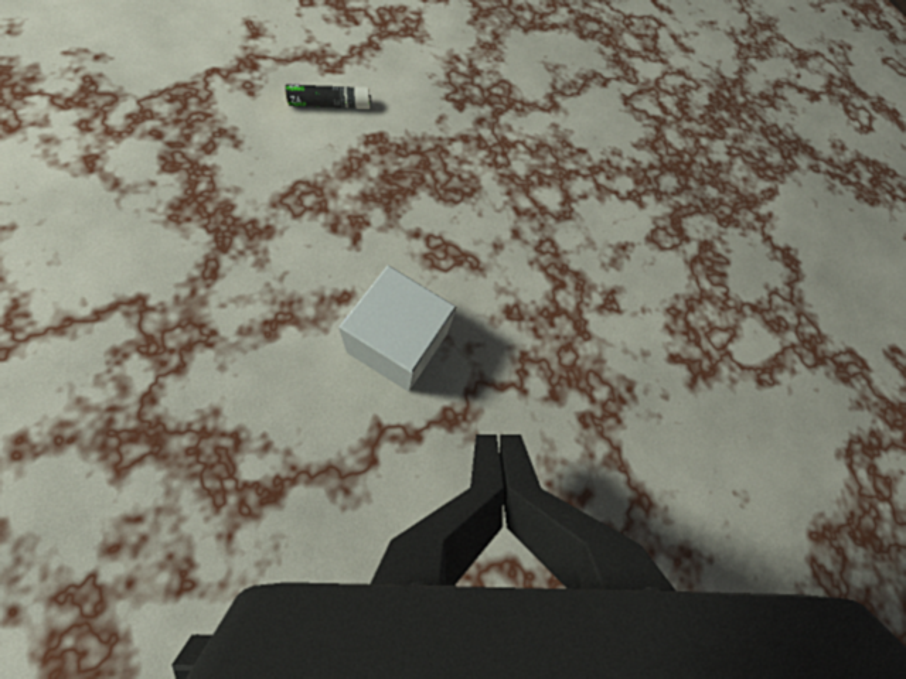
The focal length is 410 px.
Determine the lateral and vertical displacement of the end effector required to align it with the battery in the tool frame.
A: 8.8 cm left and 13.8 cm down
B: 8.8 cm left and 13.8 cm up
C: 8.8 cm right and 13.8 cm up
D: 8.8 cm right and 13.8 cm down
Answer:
B: 8.8 cm left and 13.8 cm up
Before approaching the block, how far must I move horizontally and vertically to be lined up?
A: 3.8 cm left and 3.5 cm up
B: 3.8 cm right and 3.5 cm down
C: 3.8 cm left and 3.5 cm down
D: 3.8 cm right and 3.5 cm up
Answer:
A: 3.8 cm left and 3.5 cm up
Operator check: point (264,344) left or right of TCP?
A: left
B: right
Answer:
A: left
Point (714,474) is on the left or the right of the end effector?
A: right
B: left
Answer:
A: right
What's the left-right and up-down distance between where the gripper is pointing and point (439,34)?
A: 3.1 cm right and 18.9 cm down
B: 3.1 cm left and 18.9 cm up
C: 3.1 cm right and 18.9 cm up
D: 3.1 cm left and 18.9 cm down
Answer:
B: 3.1 cm left and 18.9 cm up
